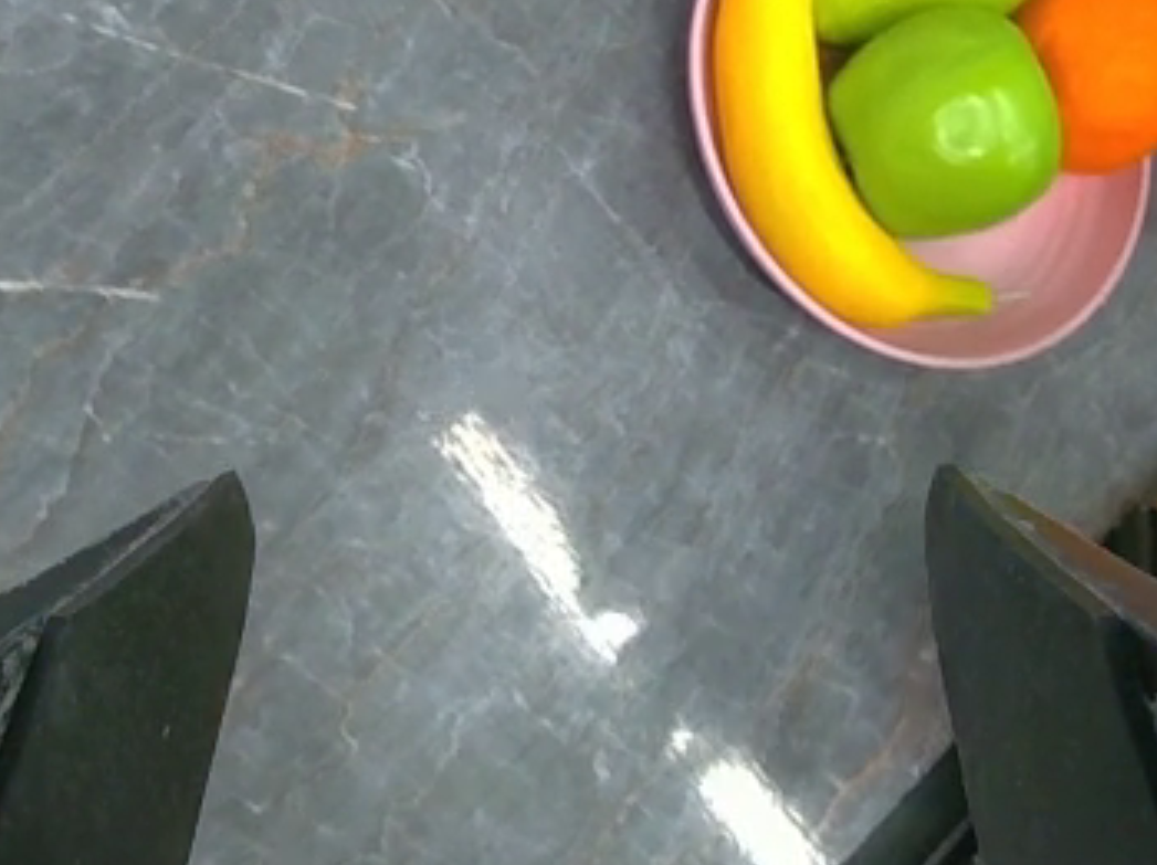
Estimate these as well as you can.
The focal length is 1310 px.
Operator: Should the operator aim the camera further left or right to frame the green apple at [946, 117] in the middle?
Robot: right
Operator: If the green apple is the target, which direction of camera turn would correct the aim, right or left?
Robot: right
